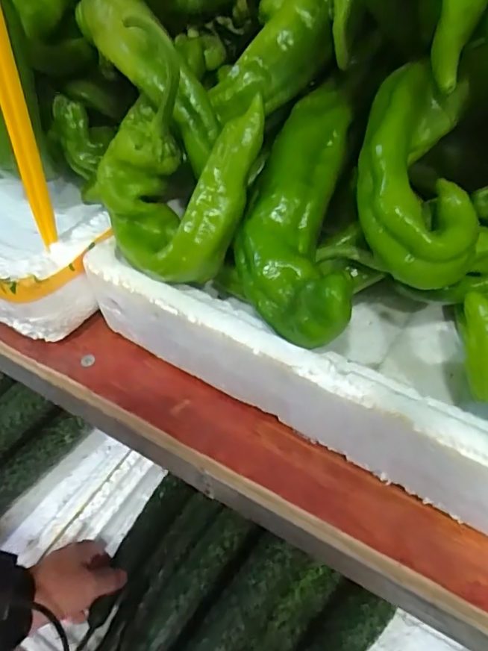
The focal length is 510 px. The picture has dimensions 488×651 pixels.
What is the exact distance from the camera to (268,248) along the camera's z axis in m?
0.229

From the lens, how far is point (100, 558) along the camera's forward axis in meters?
0.539

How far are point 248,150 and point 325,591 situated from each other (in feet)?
1.489

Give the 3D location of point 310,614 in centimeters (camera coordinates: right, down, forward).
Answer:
(6.5, 28.3, 49.6)

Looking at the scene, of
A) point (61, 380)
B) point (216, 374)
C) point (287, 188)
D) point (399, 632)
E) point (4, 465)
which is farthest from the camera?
point (4, 465)

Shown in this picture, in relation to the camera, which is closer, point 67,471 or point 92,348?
point 92,348

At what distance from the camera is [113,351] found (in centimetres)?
29.4

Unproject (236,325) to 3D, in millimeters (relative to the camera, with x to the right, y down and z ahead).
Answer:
(-4, 0, 227)

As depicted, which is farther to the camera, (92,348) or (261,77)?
(92,348)

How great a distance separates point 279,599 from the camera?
47.4 centimetres

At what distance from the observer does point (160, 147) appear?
0.784 ft

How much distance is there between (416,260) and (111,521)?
525mm

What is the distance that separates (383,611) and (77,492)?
374 mm

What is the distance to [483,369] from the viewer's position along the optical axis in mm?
193

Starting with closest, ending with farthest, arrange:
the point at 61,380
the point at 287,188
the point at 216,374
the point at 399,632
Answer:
the point at 287,188 → the point at 216,374 → the point at 61,380 → the point at 399,632

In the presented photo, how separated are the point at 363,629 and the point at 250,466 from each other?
0.337 meters

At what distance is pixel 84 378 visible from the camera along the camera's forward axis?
0.927 ft

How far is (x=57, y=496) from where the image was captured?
2.081 feet

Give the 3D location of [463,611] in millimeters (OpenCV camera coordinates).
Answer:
(86, 113, 200)

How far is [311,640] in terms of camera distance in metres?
0.464

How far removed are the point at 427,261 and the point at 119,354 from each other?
176 mm

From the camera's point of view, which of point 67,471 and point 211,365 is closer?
point 211,365

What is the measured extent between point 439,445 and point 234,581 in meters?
0.353
